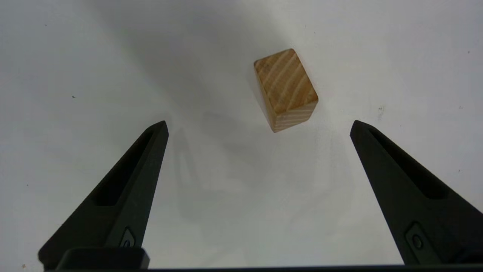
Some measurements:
What's the span of the small light-wood block at <291, 97> along its longest direction?

0.045 metres.

check: width of the small light-wood block at <291, 97> < 0.01 metres? Yes or no?

No.

How far off is the small light-wood block at <291, 97> from whoever took this picture?

0.132 metres.

